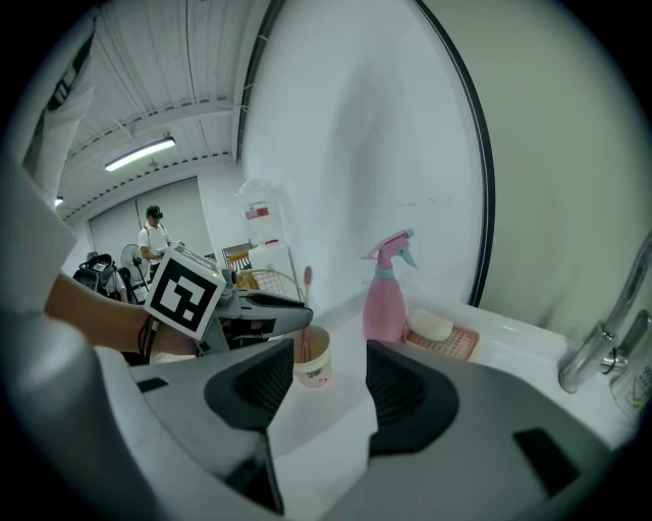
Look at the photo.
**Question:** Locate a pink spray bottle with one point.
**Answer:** (386, 290)

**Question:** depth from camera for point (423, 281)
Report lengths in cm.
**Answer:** 31.6 cm.

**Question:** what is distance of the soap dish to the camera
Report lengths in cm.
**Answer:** 19.3 cm.

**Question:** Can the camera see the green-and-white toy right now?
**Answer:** No.

